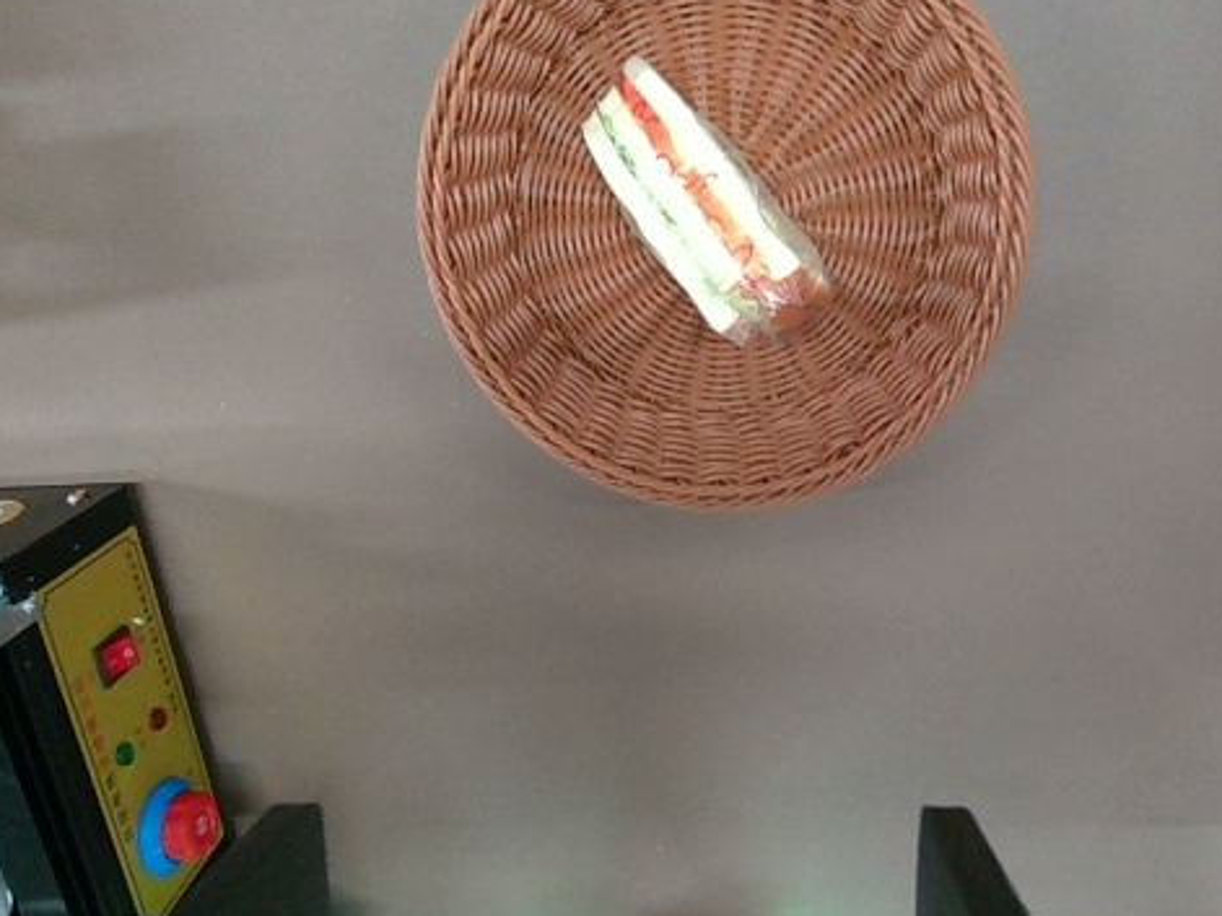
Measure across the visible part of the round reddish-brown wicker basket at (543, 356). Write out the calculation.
Real size ≈ 28.9 cm
Opposite edges: (419, 189), (1031, 189)
Apparent size = 1031 − 419 = 612 px
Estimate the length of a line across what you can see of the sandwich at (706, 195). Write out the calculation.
Real size ≈ 5.3 cm
Opposite edges: (648, 243), (742, 166)
Apparent size = √((742 − 648)² + (243 − 166)²) = 122 px
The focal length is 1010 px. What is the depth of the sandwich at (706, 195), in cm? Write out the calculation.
Distance from the camera = focal length × real size / apparent size = 1010 × 5.3 / 122 = 43.9 cm
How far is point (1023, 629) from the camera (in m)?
0.616
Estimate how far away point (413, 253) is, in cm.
54.7
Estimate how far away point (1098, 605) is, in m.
0.607
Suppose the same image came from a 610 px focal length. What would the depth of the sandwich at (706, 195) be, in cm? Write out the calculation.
Distance from the camera = focal length × real size / apparent size = 610 × 5.3 / 122 = 26.5 cm
